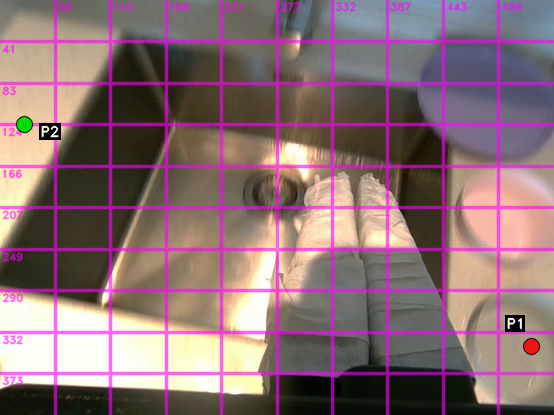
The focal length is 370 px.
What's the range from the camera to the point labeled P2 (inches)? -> 19.9 in
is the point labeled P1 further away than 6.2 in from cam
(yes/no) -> Yes
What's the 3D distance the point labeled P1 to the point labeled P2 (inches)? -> 26.4 in
